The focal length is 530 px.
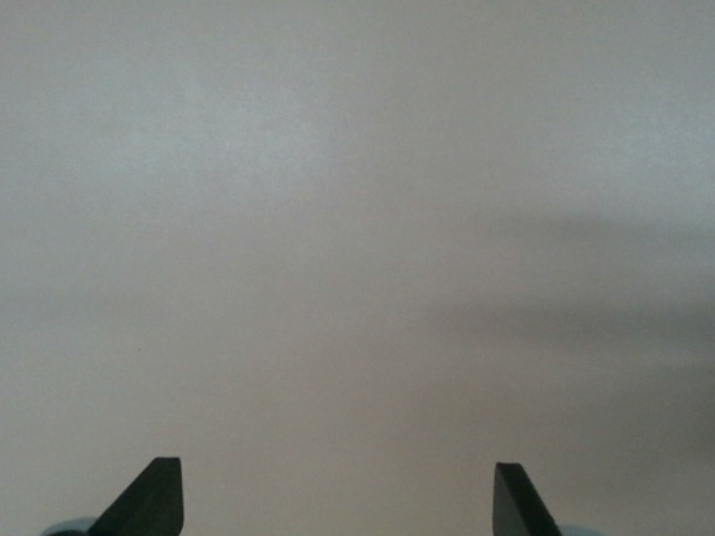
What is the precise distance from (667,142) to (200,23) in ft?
1.63

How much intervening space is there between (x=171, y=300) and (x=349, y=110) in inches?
11.36

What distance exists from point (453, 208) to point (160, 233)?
0.32 m

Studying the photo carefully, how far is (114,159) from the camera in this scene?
1.915ft

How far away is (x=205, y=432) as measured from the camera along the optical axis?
0.63 m

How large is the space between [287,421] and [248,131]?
0.33 m

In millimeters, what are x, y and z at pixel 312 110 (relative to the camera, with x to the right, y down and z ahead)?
(-47, -164, 562)

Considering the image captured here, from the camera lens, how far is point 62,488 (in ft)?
2.15

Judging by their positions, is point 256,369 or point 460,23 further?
point 256,369

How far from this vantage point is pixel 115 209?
0.59m

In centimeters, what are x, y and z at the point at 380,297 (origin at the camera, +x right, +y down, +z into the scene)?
(2.6, 3.3, 58.8)

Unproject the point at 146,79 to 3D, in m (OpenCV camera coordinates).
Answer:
(-0.220, -0.196, 0.568)

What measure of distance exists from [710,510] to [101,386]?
0.74 m

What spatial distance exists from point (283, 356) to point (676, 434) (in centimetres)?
46.1

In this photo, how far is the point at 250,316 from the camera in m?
0.60

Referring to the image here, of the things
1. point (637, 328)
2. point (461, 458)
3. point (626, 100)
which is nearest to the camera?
point (626, 100)

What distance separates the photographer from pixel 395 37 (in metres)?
0.54

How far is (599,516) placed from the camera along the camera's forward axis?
2.004 ft

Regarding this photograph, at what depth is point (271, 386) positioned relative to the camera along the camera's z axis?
2.011ft

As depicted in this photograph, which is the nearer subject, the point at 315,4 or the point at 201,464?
the point at 315,4

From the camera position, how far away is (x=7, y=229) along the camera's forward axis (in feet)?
1.98

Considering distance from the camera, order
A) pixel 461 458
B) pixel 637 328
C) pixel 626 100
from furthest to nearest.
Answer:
pixel 461 458, pixel 637 328, pixel 626 100

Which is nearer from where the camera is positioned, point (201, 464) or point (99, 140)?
point (99, 140)
